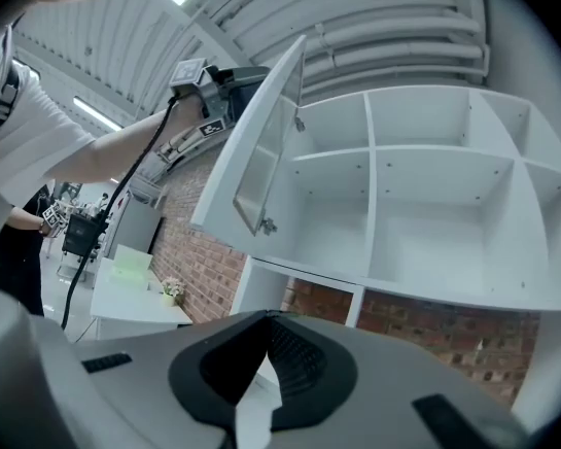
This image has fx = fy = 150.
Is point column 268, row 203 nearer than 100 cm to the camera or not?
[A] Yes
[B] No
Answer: A
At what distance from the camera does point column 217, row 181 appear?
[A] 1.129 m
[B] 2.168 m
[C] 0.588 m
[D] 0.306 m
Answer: D
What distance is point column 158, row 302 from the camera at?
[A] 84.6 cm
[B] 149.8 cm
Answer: A
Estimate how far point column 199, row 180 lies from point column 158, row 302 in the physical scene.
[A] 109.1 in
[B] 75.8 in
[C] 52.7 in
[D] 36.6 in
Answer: C
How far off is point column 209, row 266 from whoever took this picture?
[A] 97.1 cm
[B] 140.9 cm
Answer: A
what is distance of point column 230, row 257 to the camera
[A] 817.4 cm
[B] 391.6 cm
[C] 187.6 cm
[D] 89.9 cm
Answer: D
